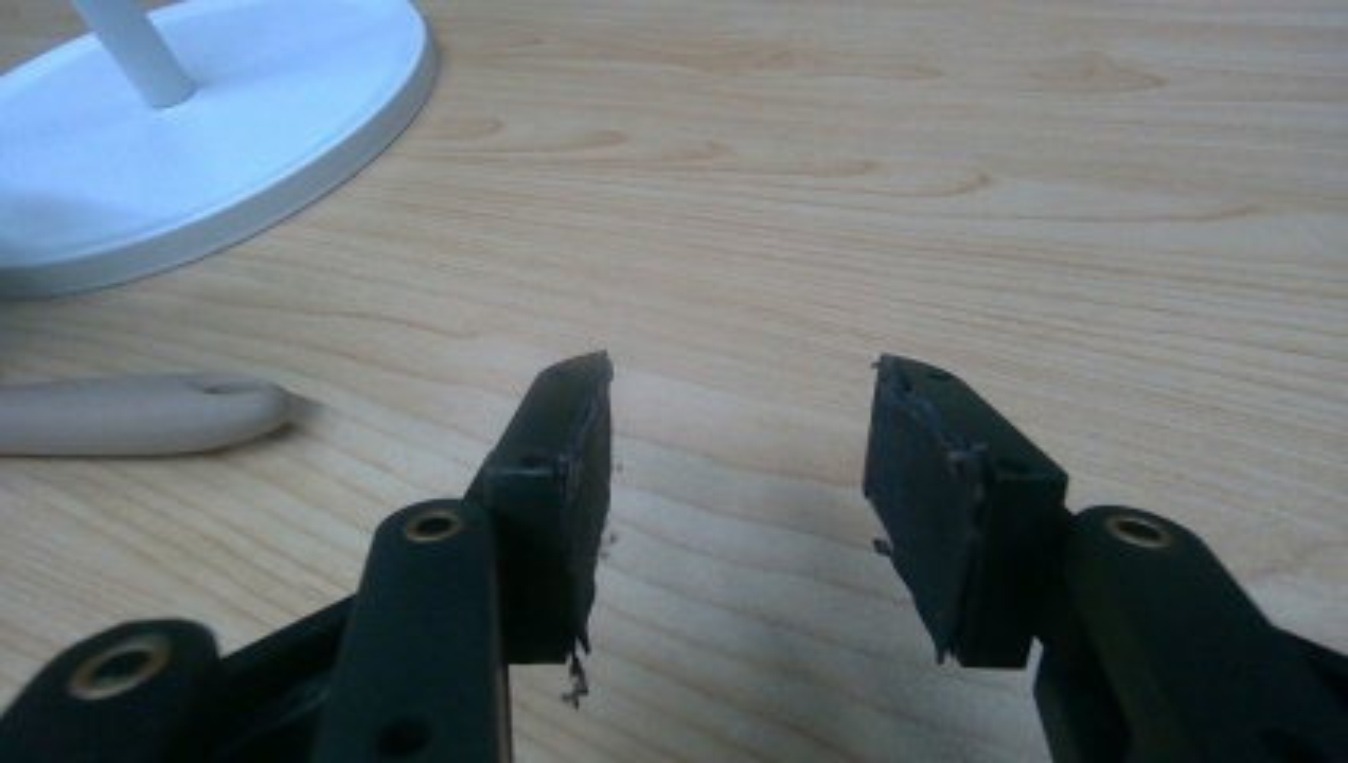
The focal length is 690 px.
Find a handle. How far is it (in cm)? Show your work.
Pixel: (189, 411)
Edge pixels: (144, 376), (144, 453)
Size in the image = 453 - 376 = 77 px
Actual size ≈ 1.8 cm
Distance from the camera = focal length · actual size / size in the image = 690 · 1.8 / 77 = 16.1 cm
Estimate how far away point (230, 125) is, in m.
0.26
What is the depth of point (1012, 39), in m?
0.24
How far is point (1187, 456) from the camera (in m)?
0.14
